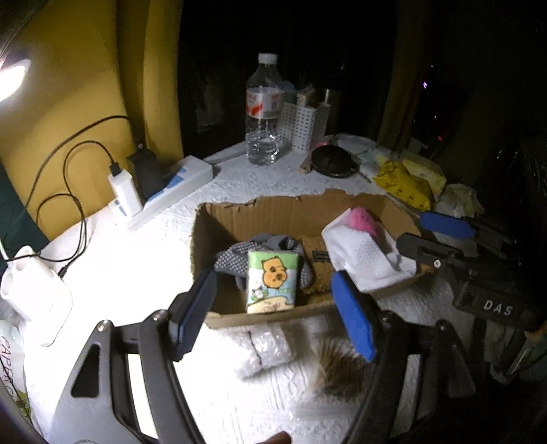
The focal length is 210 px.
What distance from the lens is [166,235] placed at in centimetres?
26.8

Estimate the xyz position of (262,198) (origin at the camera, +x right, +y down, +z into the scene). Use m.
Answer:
(-0.011, -0.025, 0.235)

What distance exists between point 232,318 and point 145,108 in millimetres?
292

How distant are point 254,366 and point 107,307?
0.184 m

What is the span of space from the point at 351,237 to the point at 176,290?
8.10 inches

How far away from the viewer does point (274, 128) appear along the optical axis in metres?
0.368

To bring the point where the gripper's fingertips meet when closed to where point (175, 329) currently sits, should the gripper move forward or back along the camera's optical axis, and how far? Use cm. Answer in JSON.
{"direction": "back", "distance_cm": 6.3}

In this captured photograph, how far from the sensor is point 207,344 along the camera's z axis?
0.176 metres

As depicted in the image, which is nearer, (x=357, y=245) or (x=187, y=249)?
(x=357, y=245)

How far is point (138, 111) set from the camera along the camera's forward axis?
22.8 centimetres

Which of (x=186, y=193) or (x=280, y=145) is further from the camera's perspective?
(x=280, y=145)

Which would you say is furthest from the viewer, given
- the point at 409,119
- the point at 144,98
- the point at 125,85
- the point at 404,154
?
the point at 409,119

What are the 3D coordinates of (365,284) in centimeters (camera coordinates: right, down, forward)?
(9.9, 6.9, 20.2)

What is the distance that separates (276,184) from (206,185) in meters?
0.125

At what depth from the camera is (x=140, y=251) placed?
241 mm

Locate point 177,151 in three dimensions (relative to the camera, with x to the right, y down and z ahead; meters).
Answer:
(-0.174, -0.125, 0.343)

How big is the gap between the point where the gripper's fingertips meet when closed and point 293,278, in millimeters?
72

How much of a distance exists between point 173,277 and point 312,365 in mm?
185

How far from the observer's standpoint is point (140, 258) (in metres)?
0.235

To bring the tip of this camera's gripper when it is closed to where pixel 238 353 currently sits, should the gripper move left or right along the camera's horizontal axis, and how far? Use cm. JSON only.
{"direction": "left", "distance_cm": 2.8}

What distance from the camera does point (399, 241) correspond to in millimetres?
136

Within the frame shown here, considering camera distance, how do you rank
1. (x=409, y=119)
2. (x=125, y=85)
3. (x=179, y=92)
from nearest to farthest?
(x=125, y=85) → (x=179, y=92) → (x=409, y=119)

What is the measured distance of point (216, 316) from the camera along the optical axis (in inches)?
5.43

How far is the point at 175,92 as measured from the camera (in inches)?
10.09

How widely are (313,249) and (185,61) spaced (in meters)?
0.382

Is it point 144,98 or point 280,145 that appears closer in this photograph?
point 144,98

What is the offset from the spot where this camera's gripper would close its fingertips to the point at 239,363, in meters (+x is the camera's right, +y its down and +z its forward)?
(-0.027, 0.085, 0.014)
